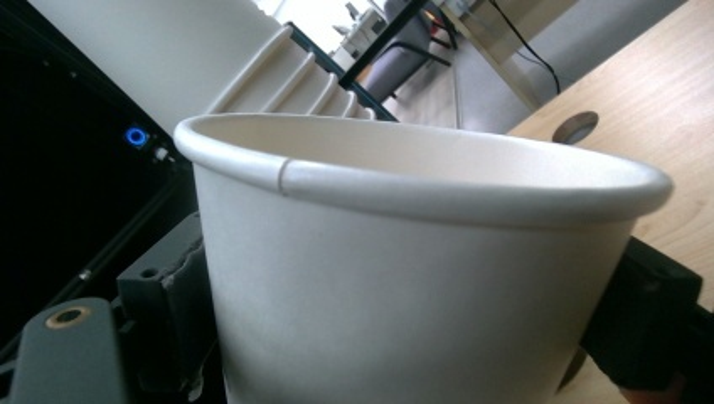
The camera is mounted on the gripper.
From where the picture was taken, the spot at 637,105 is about 0.346 meters away.
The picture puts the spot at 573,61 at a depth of 1.755 meters.
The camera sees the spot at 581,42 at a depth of 1.802 meters.
